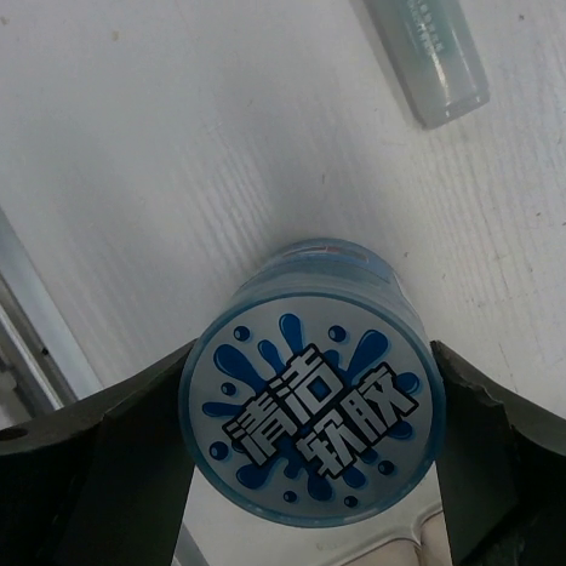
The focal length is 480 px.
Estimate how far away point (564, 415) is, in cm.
18.8
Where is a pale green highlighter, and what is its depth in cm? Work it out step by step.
Position in the image: (427, 61)
Edges: (393, 67), (469, 34)
Apparent size = sqrt((469 - 393)**2 + (67 - 34)**2) = 83 px
Physical size ~ 2.7 cm
Depth = focal length * physical size / apparent size = 480 * 2.7 / 83 = 15.6 cm
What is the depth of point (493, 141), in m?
0.161
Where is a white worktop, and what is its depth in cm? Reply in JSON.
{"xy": [194, 146], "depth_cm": 16.5}
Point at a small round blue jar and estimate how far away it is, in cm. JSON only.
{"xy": [312, 418], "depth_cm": 10.8}
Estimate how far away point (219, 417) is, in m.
0.109
